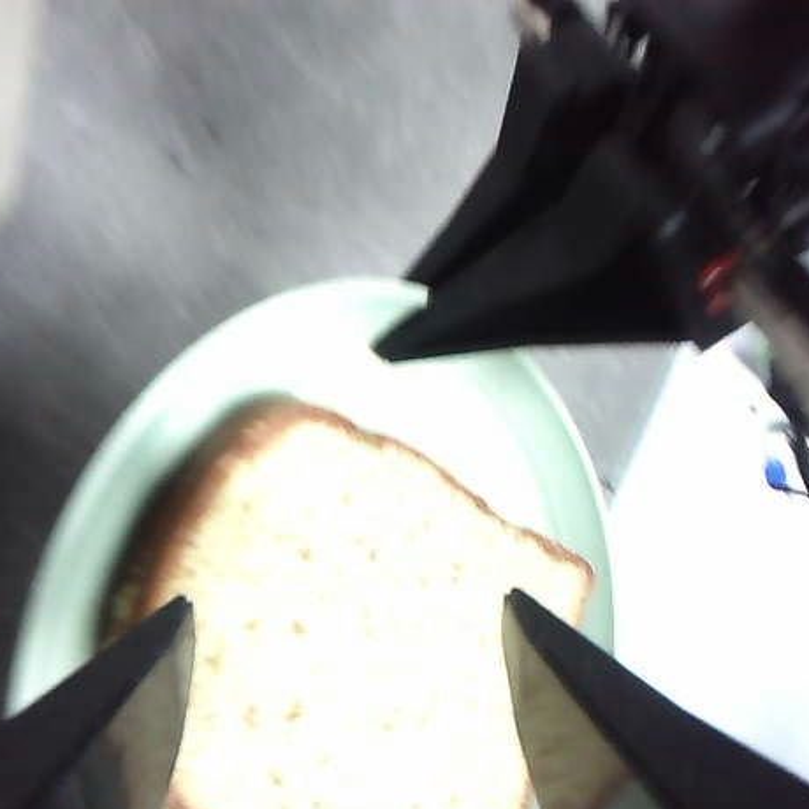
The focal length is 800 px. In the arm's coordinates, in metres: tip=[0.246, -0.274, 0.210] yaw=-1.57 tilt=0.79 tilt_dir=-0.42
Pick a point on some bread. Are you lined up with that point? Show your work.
Bread: at (354, 649)
Spot straight below the gripper: (257, 644)
Offset right in the picture ≈ 0.024 m
Offset up in the picture ≈ -0.001 m
Picture right, in the arm's axes = (cos(yaw), sin(yaw)) = (cos(-1.57), sin(-1.57)) = (0.001, -1.000)
Picture up, in the arm's axes = (-sin(yaw), cos(yaw)) = (1.000, 0.001)
Move = offset right * picture right + offset up * picture up = 0.024 * (0.001, -1.000) + (-0.001) * (1.000, 0.001) = (-0.001, -0.024) m
Target = tip + move = (0.246, -0.274) + (-0.001, -0.024) = (0.245, -0.298) m
Length of the move = sqrt((-0.001)^2 + (-0.024)^2) = 0.024 m
Lined up (within 0.02 m)? 0.024 >= 0.02, so no
